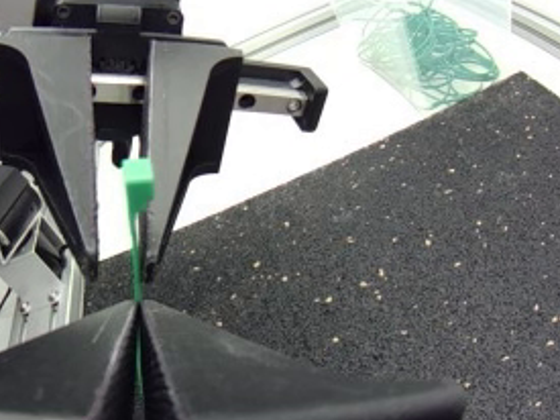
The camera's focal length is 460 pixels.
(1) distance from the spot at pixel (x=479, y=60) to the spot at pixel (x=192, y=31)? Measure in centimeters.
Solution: 48.3 cm
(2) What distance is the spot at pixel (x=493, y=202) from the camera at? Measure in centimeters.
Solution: 40.1 cm
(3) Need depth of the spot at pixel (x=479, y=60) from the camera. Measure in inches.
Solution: 19.5 in
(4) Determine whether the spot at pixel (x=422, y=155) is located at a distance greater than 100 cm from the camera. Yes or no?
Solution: no
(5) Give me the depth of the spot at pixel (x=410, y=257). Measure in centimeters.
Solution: 39.1 cm
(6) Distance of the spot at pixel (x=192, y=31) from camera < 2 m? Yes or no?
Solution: yes
